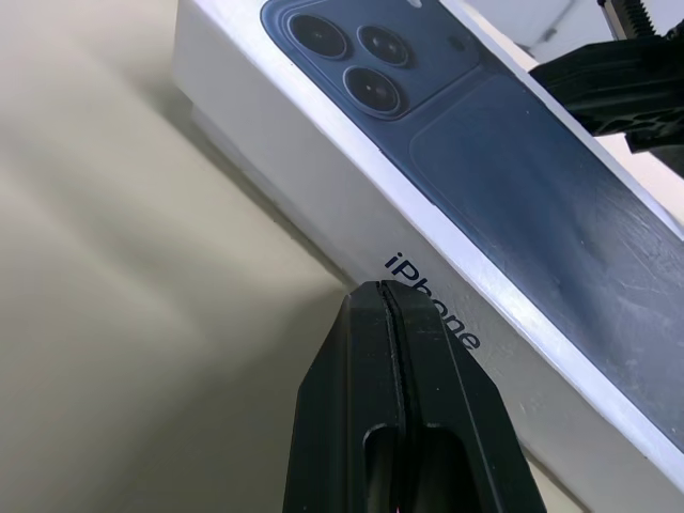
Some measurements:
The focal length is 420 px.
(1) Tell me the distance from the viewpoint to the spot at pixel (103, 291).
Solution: 8.9 centimetres
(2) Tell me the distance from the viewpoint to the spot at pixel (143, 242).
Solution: 9.8 centimetres
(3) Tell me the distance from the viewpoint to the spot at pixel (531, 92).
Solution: 12.8 centimetres
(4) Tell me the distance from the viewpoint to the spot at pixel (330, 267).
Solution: 11.6 centimetres
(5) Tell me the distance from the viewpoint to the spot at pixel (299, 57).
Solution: 9.3 centimetres
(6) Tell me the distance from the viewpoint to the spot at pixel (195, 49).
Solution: 9.6 centimetres
